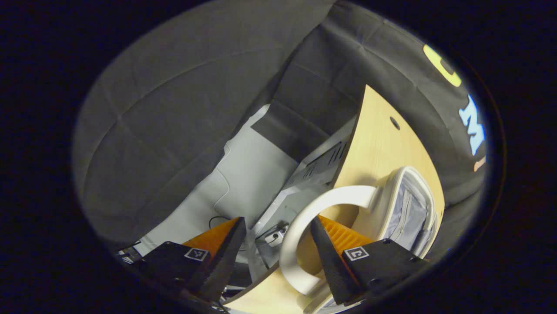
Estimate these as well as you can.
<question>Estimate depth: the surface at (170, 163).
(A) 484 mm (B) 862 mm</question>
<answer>(A) 484 mm</answer>
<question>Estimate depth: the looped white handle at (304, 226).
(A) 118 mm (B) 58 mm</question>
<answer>(A) 118 mm</answer>
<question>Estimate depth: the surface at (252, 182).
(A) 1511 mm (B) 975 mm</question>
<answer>(B) 975 mm</answer>
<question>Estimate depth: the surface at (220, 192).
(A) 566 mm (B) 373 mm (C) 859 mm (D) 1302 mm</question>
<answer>(C) 859 mm</answer>
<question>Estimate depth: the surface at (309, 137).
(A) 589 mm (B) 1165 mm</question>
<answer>(B) 1165 mm</answer>
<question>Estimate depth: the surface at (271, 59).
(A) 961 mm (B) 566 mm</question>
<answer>(B) 566 mm</answer>
